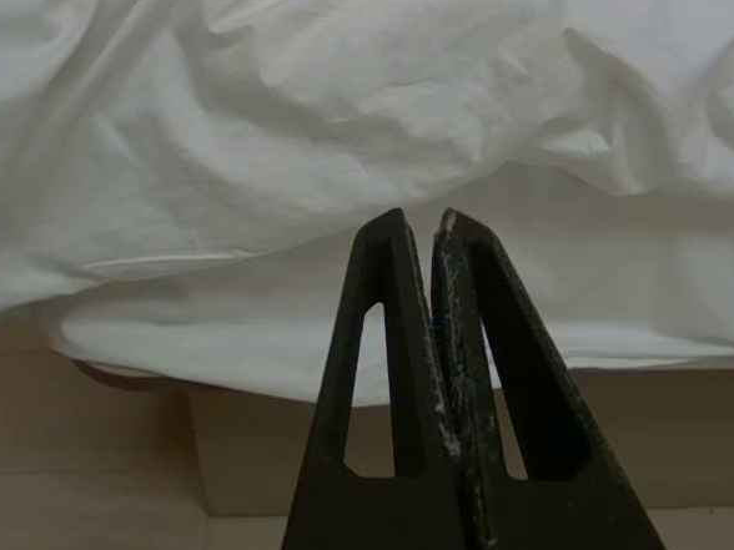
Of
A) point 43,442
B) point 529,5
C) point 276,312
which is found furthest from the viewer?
point 43,442

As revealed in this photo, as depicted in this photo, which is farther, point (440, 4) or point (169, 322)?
point (169, 322)

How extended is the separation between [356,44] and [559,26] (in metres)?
0.12

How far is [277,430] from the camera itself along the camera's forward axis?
78.3 cm

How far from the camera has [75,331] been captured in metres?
0.63

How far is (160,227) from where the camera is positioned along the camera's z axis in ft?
1.87

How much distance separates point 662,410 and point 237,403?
16.63 inches

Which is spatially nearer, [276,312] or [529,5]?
[529,5]

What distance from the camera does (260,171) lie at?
537 millimetres

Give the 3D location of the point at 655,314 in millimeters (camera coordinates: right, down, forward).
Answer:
(230, 32, 638)

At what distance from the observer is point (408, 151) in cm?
50.5

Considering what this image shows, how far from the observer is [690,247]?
603 mm

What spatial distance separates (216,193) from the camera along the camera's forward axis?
55.2cm

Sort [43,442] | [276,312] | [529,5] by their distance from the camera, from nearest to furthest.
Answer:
1. [529,5]
2. [276,312]
3. [43,442]

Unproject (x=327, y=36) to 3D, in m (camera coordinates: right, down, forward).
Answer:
(-0.024, -0.147, 0.497)

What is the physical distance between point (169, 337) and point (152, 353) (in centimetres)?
1.9

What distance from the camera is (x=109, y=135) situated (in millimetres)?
541

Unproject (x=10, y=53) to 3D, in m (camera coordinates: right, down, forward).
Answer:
(-0.212, -0.132, 0.476)

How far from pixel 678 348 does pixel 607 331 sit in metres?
0.06

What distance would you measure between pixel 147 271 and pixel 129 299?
49 millimetres

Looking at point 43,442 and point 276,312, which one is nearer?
point 276,312

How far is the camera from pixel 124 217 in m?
0.56

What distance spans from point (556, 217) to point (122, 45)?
317mm
